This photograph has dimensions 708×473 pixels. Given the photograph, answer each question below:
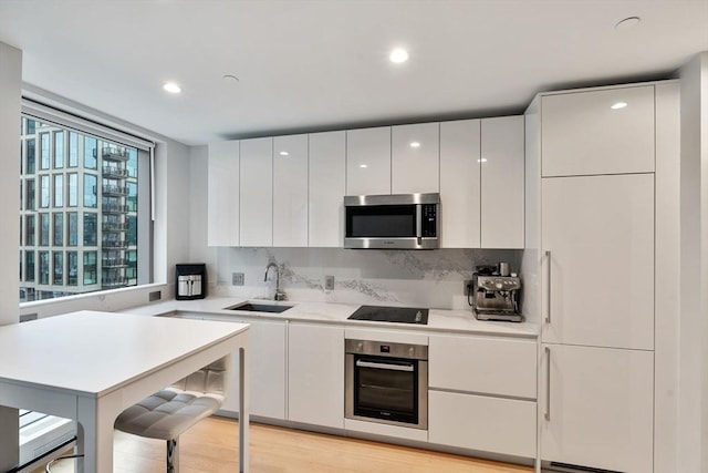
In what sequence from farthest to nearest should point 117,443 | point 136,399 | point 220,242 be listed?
point 220,242
point 117,443
point 136,399

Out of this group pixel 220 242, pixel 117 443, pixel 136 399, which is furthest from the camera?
pixel 220 242

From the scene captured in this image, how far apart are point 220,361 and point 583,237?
7.02 feet

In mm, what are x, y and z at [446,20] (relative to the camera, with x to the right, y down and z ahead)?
(401, -936, 1513)

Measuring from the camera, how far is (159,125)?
2.91m

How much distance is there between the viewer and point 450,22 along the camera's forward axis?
1527 millimetres

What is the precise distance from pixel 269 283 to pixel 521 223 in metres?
2.24

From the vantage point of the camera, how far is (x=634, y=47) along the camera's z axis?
1.72 m

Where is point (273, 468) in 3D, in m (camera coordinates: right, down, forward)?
(-0.51, 1.46, 2.20)

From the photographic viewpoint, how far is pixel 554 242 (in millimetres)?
2123

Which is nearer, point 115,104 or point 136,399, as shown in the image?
point 136,399

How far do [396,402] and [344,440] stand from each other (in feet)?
1.59

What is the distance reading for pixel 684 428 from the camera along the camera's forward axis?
1.88 m

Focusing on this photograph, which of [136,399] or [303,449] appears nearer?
[136,399]

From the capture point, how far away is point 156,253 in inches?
131

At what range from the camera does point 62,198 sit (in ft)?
8.34

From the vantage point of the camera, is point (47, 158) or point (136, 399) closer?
point (136, 399)

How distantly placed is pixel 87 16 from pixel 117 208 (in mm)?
1934

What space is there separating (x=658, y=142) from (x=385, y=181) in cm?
164

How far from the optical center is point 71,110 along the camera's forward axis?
96.1 inches

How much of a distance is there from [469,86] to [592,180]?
3.01ft

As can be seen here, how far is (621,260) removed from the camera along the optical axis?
2014mm

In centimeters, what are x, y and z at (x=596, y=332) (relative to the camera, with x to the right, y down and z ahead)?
(143, 57, 205)
